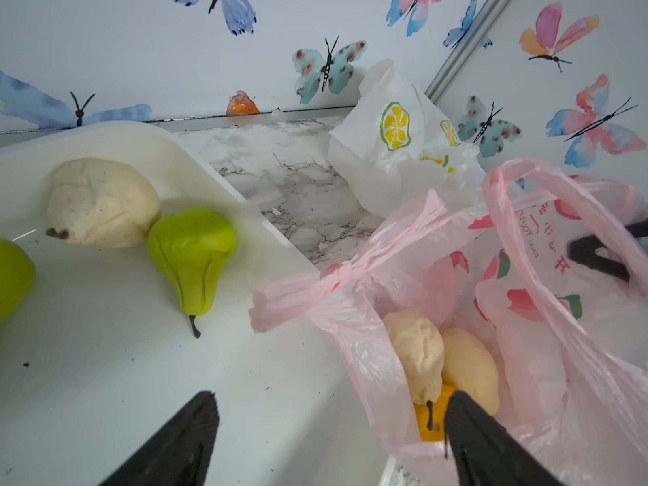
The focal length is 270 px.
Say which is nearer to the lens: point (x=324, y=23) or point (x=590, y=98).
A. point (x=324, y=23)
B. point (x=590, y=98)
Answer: A. point (x=324, y=23)
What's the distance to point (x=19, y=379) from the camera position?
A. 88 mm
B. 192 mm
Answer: B. 192 mm
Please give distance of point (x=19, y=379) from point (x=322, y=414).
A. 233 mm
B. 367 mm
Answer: A. 233 mm
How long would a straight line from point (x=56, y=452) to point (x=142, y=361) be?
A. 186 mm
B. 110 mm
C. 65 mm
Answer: C. 65 mm
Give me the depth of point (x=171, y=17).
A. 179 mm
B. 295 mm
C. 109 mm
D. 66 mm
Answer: B. 295 mm
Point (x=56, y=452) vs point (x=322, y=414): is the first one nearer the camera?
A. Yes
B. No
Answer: A. Yes
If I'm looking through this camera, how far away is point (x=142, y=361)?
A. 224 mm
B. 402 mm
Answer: A. 224 mm
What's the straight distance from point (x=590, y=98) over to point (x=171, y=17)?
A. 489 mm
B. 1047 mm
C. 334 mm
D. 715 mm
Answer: D. 715 mm
